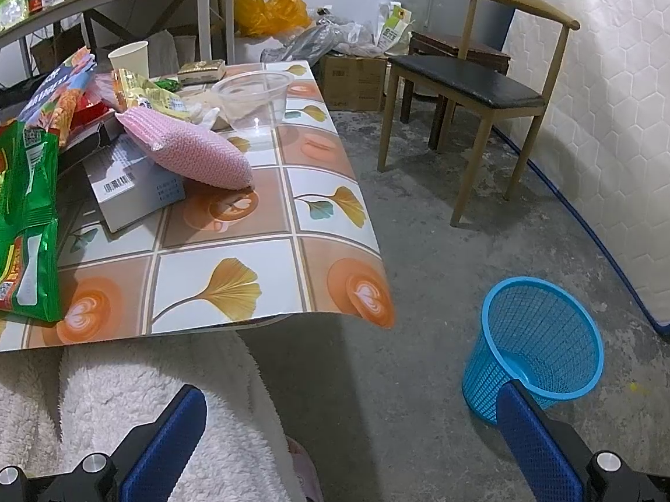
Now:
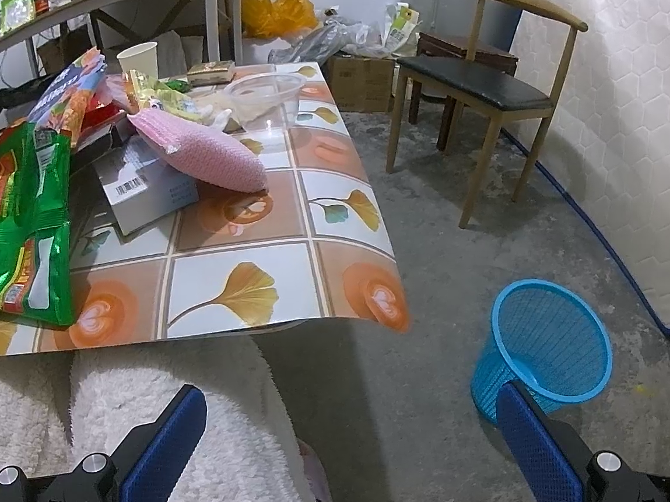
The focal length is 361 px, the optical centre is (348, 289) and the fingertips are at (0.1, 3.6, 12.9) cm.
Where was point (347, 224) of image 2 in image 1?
[332, 221]
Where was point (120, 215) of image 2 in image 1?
[108, 213]
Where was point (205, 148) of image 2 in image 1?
[191, 146]
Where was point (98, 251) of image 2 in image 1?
[86, 248]
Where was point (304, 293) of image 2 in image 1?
[286, 288]
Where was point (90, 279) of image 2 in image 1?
[77, 276]
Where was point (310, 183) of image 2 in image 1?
[296, 180]
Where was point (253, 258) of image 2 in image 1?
[238, 254]
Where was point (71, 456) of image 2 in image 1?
[60, 452]
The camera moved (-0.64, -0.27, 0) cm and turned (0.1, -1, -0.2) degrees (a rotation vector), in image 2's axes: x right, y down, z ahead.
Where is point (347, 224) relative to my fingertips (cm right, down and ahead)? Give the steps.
In image 1: (332, 221)
Lens distortion: small
With the camera's turn undone = (332, 221) rotated by (-0.1, 1, 0.2) degrees = (339, 222)
Parallax in x = 339 − 347 = -8 px, too small to triangulate
Depth by eye ≈ 27.5 cm
Right of the camera = (x − centre x) × depth ÷ focal length = (347 − 348) × 27.5 ÷ 361 = -0.1 cm
Down from the camera = (y − centre y) × depth ÷ focal length = (224 − 289) × 27.5 ÷ 361 = -5.0 cm
From the fingertips = (right, down, depth) − fingertips = (-0.1, -5.0, 27.5) − (0.1, 3.6, 12.9) = (-0.2, -8.6, 14.6) cm
Between the fingers? no
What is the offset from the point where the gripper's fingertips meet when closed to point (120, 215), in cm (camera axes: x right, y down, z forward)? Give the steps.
In image 1: (108, 213)
Lens distortion: too large to triangulate
Depth by eye ≈ 22.7 cm
Right of the camera ≈ -17.0 cm
Down from the camera ≈ -5.5 cm
From the fingertips = (right, down, depth) − fingertips = (-17.0, -5.5, 22.7) − (0.1, 3.6, 12.9) = (-17.1, -9.1, 9.8) cm
Between the fingers? no
